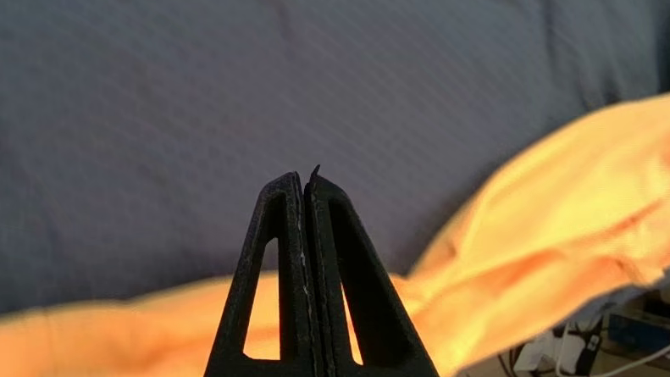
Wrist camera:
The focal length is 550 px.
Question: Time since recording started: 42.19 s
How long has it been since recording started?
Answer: 42.19 s

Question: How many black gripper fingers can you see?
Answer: You can see two black gripper fingers.

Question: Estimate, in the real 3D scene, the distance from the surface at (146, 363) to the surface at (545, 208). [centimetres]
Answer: Close to 23.5 centimetres.

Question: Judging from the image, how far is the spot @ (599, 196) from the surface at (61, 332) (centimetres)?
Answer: roughly 30.5 centimetres

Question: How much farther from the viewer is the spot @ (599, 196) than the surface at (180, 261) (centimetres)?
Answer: Depth difference is 13.3 centimetres.

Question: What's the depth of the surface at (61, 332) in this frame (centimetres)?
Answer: Roughly 17.0 centimetres from the viewpoint.

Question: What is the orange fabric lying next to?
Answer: The orange fabric is next to a dark grey-blue fabric surface.

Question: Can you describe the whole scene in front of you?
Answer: Your black gripper points at a dark grey-blue fabric surface, with a bright orange fabric running along its edge. The fabrics look blurry, and some cables and other clutter show in the bottom right corner.

